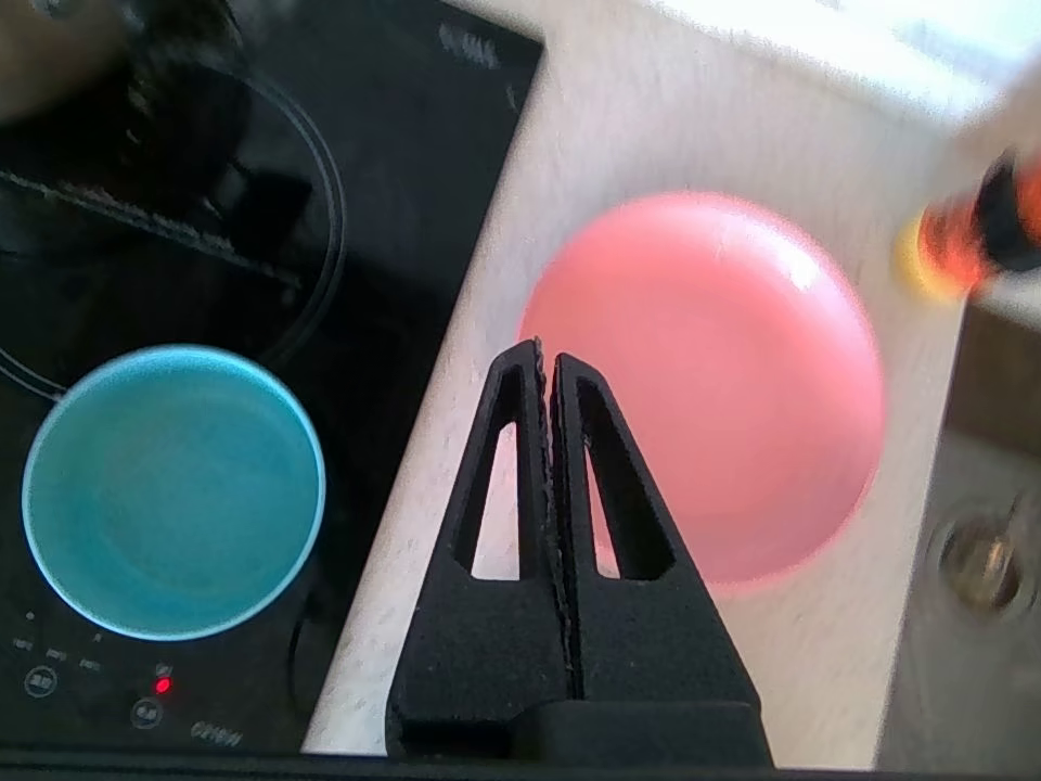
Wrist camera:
<question>If the pink plate located at 692,296 gets towed away from the middle of the image, which side goes first, right or left?</question>
<answer>Right.</answer>
<question>Which side edge of the image, left or right, would the pink plate located at 692,296 reach first if pushed sideways along the shortest route out?</question>
<answer>Right.</answer>
